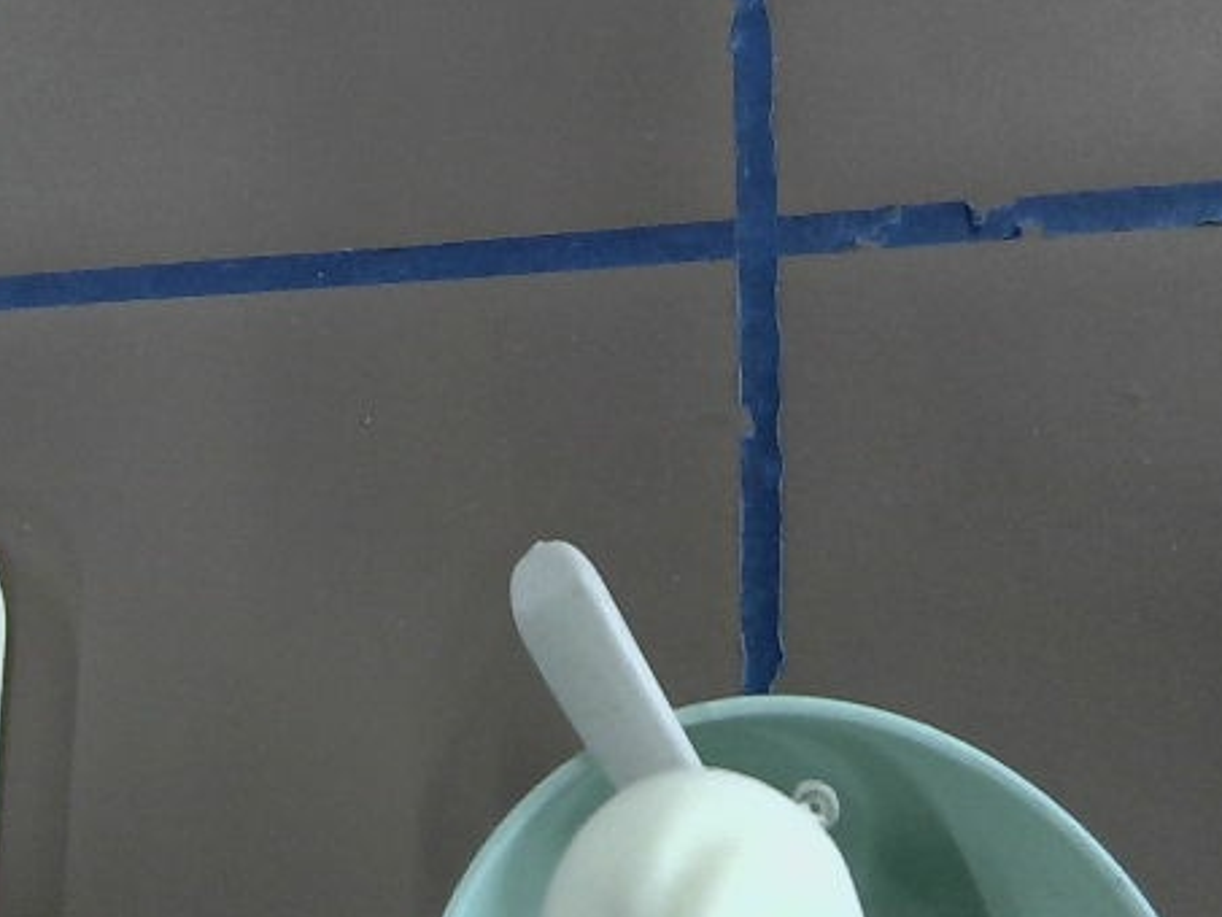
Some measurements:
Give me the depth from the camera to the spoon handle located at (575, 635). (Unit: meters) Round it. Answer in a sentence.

From the viewpoint of this photo, the spoon handle located at (575, 635) is 0.22 meters away.

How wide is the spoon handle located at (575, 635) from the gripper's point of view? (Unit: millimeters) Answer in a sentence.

The physical width of the spoon handle located at (575, 635) comes out to 17 millimeters.

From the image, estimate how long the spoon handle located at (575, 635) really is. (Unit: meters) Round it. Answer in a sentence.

The longest visible dimension of the spoon handle located at (575, 635) is 0.04 meters.

